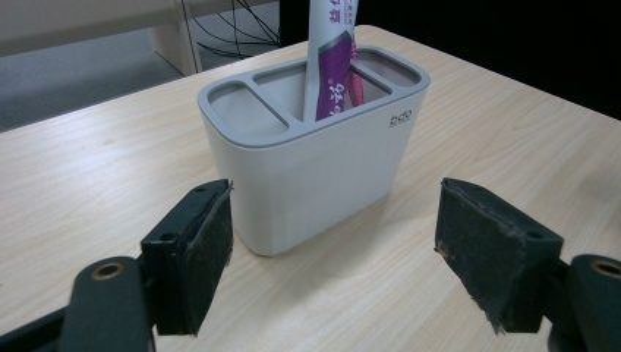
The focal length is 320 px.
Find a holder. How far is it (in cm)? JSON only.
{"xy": [311, 160], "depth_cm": 18.5}
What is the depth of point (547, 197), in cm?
30.2
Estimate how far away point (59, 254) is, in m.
0.233
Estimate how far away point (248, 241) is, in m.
0.233
